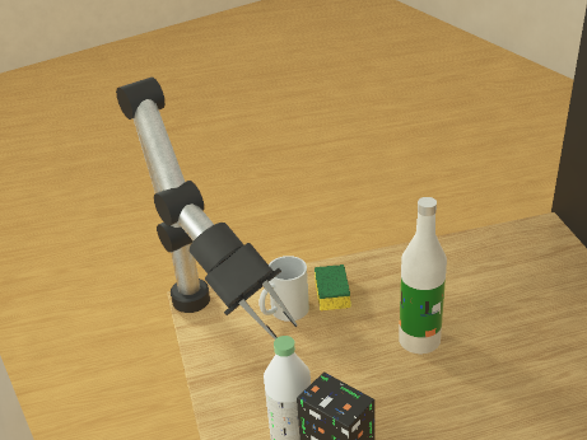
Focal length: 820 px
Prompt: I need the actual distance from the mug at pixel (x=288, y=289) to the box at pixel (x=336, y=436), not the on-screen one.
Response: Roughly 0.41 m.

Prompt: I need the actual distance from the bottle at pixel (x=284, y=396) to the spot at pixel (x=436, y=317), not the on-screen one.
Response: Roughly 0.35 m.

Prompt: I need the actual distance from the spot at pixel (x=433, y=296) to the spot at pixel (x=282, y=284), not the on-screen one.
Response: Roughly 0.28 m.

